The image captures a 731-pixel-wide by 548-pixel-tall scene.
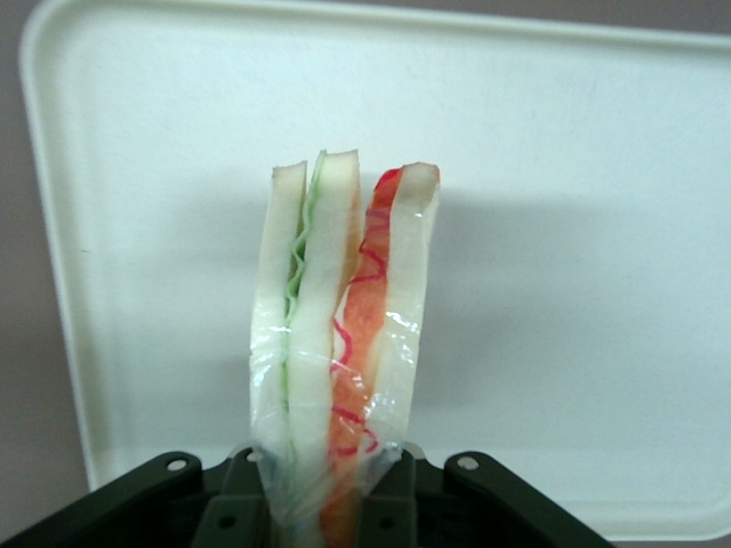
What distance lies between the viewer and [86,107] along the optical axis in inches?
7.09

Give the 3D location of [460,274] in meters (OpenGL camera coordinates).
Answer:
(0.044, 0.003, -0.212)

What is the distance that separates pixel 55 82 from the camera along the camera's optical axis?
17.6 centimetres

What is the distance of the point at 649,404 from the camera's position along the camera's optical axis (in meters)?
0.244

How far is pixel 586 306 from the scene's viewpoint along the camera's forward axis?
0.222 m

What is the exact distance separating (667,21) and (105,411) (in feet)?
1.036

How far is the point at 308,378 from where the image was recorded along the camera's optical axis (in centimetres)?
11.1

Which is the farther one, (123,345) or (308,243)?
(123,345)

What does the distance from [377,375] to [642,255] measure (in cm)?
17.2

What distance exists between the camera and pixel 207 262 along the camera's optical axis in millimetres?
204

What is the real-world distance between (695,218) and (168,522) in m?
0.247

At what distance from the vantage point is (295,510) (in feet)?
0.344

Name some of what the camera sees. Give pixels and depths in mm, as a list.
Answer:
- tray [572, 227]: 209 mm

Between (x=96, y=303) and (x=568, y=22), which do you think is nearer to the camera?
(x=568, y=22)

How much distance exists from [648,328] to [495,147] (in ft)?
0.415

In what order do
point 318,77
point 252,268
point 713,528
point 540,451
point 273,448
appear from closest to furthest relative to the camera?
point 273,448
point 318,77
point 252,268
point 540,451
point 713,528

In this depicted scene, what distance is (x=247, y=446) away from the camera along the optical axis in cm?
12.4

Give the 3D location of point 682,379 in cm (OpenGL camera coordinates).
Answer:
(17.1, -5.4, -24.0)
